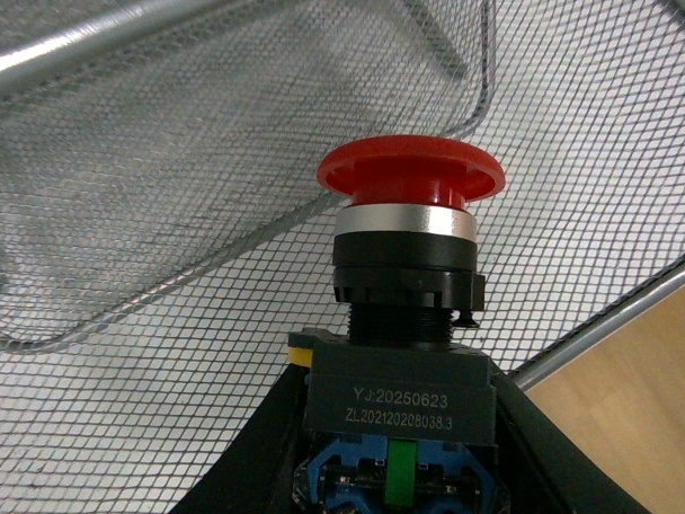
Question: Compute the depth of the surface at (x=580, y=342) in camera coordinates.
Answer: Around 12.4 cm.

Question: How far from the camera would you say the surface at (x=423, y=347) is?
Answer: Around 7.9 cm.

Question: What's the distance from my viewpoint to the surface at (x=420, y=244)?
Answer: Around 8.0 cm.

